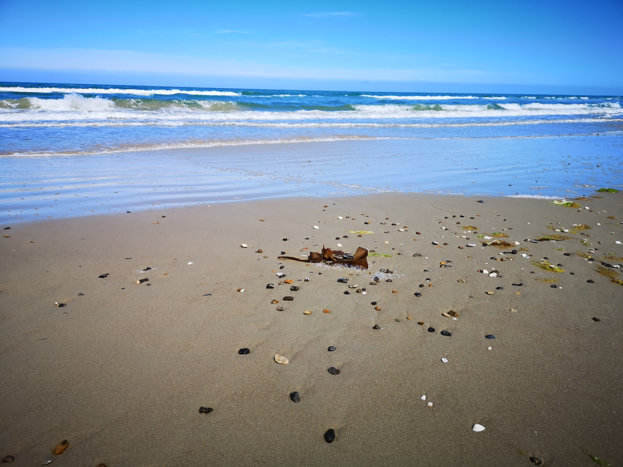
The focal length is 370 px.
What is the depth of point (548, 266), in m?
4.13
